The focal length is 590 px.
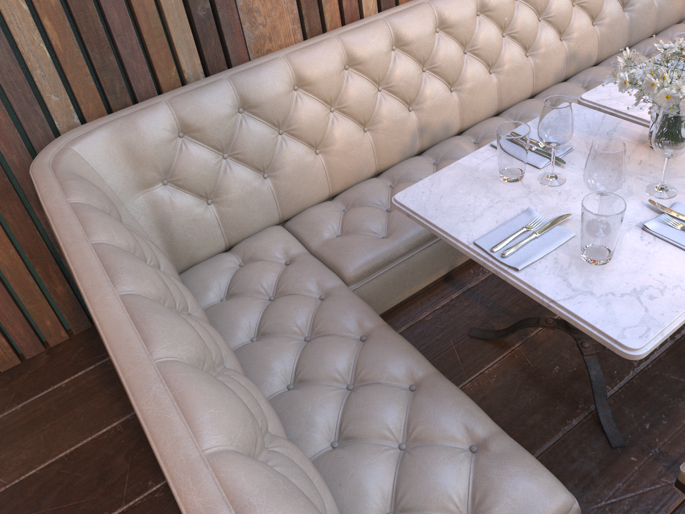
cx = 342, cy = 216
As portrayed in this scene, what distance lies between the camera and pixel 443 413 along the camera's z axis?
1.53m

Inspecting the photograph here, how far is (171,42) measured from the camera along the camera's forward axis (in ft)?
7.08

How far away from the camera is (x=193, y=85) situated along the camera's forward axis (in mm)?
2139

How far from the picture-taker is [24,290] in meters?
2.23

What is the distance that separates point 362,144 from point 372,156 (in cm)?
9

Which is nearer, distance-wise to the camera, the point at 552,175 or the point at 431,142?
the point at 552,175

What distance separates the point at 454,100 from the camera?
264cm

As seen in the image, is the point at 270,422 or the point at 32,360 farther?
the point at 32,360

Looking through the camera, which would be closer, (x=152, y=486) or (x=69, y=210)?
(x=69, y=210)

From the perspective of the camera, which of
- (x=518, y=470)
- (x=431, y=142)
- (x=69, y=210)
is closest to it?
(x=518, y=470)

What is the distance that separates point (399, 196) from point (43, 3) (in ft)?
4.16

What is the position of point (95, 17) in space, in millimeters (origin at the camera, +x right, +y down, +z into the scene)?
(-817, -661, 1957)

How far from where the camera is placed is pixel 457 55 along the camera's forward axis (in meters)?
2.58

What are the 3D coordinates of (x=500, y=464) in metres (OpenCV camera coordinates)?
(0.37, 0.59, 1.40)

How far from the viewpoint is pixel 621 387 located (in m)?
1.89

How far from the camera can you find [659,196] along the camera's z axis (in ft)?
5.07

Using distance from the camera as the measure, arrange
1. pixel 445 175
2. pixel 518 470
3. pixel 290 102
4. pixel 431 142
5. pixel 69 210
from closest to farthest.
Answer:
pixel 518 470, pixel 69 210, pixel 445 175, pixel 290 102, pixel 431 142

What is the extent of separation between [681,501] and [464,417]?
25.3 inches

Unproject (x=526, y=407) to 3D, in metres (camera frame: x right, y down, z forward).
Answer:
(0.58, 0.60, 1.87)

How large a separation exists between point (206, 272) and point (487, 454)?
3.80ft

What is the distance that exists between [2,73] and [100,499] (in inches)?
53.9

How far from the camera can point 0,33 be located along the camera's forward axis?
6.00 ft

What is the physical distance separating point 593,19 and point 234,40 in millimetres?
1857
